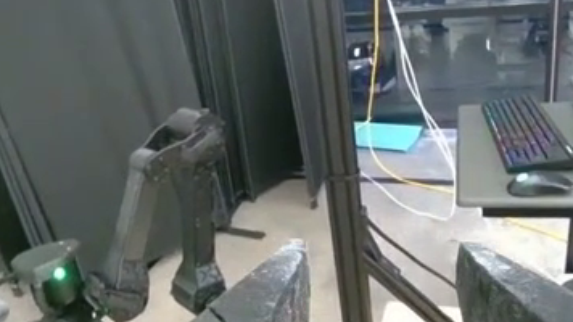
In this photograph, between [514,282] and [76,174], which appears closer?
[514,282]

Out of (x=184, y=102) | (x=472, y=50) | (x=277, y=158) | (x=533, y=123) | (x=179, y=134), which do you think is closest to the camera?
(x=179, y=134)

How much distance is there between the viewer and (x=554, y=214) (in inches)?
40.29

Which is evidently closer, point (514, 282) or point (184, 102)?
point (514, 282)

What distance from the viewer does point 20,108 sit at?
205.6 cm

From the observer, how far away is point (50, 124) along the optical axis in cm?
213.5

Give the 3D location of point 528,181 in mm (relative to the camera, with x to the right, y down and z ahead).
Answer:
(518, 43, 1057)

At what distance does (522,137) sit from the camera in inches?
49.09

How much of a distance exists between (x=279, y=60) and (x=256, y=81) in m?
0.189

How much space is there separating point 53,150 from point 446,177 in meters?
2.079

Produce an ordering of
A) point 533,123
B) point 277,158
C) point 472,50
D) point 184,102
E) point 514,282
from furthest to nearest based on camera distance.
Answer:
point 472,50 → point 277,158 → point 184,102 → point 533,123 → point 514,282

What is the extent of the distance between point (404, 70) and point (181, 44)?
1706 millimetres

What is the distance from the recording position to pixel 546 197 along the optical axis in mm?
1027

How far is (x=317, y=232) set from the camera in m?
2.756

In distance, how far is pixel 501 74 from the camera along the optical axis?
3.513m

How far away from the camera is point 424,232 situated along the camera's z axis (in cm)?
256.6

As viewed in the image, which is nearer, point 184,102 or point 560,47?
point 184,102

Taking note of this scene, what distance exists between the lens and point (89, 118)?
7.275 ft

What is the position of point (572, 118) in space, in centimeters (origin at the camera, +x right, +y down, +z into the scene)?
(77.5, -11.6, 132.8)

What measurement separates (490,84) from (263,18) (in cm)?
175.6

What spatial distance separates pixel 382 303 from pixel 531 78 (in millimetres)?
3094

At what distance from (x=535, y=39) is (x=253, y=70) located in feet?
6.429

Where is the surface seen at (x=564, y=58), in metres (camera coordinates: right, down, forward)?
(1.870, -0.690, 3.311)
